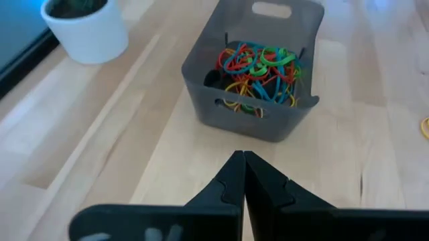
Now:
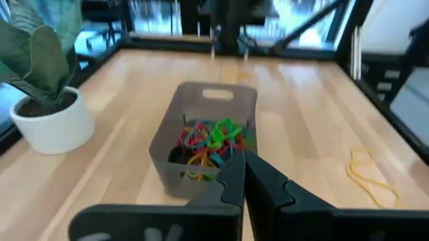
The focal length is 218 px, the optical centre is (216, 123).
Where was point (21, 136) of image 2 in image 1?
[58, 42]
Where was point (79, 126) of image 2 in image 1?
[112, 35]
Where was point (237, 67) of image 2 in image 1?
out of view
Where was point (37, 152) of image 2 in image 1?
[73, 60]
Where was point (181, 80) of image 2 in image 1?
out of view
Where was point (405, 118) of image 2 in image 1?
out of view
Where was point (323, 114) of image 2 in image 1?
[406, 51]
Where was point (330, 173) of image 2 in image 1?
[395, 125]
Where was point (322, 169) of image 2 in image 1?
[385, 119]
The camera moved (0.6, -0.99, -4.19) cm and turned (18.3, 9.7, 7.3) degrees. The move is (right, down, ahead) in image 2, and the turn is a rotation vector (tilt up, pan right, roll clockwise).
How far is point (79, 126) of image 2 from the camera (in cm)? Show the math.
In image 1: (112, 35)
Lens distortion: small
With the camera's turn undone = (112, 35) rotated by (-18.3, -9.7, -7.3) degrees = (65, 120)
Disparity in x = 65 - 79 = -14 px
Pixels from centre = 65 - 216 = -151 px
Depth = (focal length * move right - pixels from centre * move ahead) / disparity = (218 * 0.6 - (-151) * (-4.19)) / (-14) = (130.8 - 632.69) / (-14) = -501.89 / (-14) = 35.8 cm
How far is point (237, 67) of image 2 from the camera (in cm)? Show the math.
In image 1: out of view, so can't triangulate
Depth by eye ~ 64.2 cm
